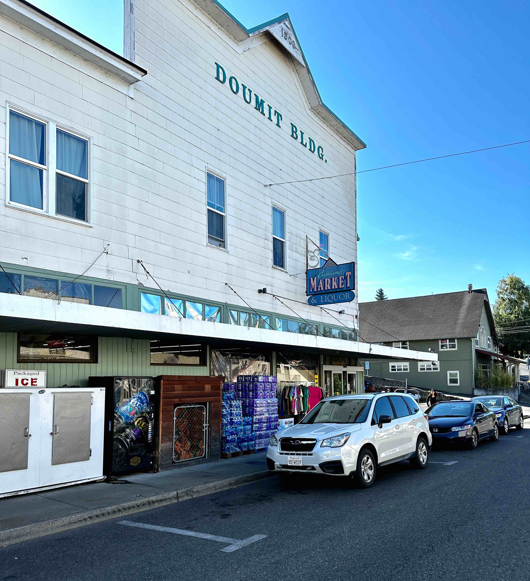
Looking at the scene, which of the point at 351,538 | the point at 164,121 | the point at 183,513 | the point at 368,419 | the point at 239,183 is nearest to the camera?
the point at 351,538

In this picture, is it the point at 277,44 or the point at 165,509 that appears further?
the point at 277,44

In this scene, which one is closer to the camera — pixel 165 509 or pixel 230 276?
pixel 165 509

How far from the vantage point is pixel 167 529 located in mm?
7285

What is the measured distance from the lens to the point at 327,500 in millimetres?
8797

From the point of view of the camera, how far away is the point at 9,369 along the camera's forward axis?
372 inches

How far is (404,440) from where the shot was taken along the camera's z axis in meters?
11.3

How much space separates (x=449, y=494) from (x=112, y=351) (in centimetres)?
688

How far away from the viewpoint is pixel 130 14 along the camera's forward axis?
41.3 feet

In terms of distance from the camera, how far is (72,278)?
10484 millimetres

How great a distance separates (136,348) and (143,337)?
49 cm

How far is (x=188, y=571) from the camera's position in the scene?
5.54 meters

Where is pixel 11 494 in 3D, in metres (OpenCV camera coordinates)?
(-3.98, 3.20, 8.78)

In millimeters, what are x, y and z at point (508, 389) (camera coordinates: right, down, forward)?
(20047, 8130, 46000)

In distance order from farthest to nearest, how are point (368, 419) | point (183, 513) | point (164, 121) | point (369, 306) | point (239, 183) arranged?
point (369, 306) > point (239, 183) > point (164, 121) > point (368, 419) > point (183, 513)

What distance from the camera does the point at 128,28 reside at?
12609 millimetres

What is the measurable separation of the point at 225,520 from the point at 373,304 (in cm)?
5065

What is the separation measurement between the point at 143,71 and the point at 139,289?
15.8 feet

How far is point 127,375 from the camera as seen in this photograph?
11.7 meters

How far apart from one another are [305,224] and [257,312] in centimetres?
457

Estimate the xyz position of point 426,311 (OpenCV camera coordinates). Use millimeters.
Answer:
(14883, 1928, 51438)

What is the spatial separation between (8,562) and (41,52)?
28.9ft

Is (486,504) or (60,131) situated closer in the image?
(486,504)
